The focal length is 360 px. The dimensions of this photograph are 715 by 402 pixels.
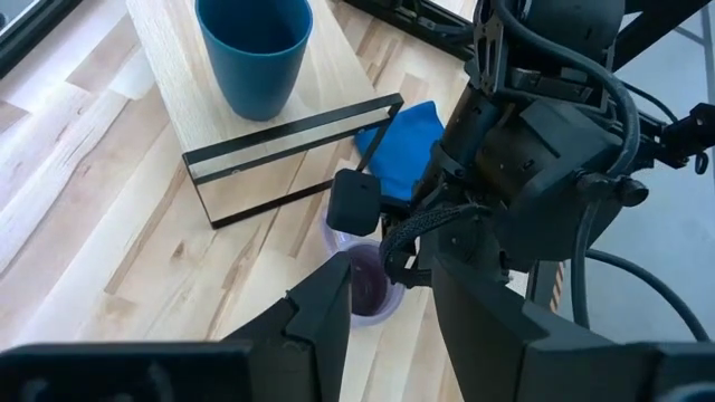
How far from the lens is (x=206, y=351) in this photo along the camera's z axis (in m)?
0.04

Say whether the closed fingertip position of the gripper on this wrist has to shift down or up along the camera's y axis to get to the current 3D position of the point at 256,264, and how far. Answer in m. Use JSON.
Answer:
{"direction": "down", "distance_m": 0.052}

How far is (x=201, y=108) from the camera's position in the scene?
326mm

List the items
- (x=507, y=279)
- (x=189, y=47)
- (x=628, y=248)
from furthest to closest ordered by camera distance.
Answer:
(x=628, y=248), (x=189, y=47), (x=507, y=279)

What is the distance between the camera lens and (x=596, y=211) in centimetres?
18.0

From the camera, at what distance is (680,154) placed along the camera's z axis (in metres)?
0.64

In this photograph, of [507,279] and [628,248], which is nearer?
[507,279]

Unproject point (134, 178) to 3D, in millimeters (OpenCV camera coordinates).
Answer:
(-268, -31, 426)

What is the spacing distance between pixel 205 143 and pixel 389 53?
1.290ft

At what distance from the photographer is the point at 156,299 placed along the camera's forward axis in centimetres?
39.0

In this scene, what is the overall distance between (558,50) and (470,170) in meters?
0.09

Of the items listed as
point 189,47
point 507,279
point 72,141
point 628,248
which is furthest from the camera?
point 628,248

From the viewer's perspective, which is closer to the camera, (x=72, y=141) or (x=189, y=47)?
(x=189, y=47)

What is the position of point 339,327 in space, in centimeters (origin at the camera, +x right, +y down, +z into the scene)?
(-0.5, 2.7, 8.0)

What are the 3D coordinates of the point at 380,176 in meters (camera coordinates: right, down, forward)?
(0.028, -0.038, 0.504)

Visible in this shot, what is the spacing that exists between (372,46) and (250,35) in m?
0.34

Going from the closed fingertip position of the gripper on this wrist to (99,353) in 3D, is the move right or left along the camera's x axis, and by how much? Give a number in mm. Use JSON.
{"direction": "left", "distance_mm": 35}

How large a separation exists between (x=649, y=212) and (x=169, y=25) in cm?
223.1

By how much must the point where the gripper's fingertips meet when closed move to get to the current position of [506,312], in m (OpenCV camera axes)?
(0.018, 0.001, -0.041)

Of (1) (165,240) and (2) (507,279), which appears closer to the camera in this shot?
(2) (507,279)

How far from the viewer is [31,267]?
37.0cm

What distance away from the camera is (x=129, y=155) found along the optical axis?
0.43 meters

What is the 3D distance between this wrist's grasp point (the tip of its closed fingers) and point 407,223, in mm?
157

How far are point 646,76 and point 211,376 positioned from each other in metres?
2.93

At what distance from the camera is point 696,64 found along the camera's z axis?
241.9 cm

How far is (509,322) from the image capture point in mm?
64

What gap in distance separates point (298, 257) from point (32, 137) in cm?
33.4
